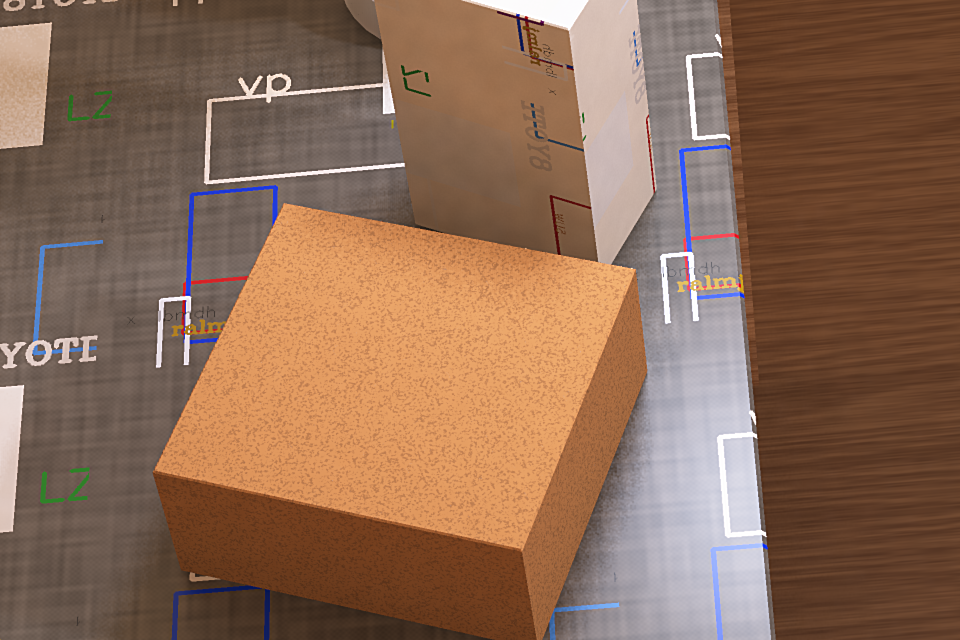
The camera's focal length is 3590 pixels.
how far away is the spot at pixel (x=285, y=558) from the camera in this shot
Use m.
1.57 m
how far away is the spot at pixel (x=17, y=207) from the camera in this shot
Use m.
1.76 m
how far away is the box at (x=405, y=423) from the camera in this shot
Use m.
1.55 m
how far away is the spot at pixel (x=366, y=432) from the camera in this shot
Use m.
1.55 m
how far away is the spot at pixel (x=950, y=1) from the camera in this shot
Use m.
2.79 m
